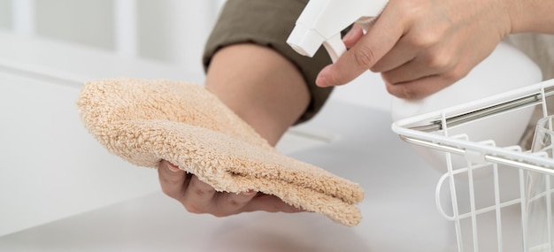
<question>Tell me how long the microfiber cleaning cloth @ (x=207, y=142) is, end to end. Answer in a sentence.</question>
<answer>My estimate is 190 mm.</answer>
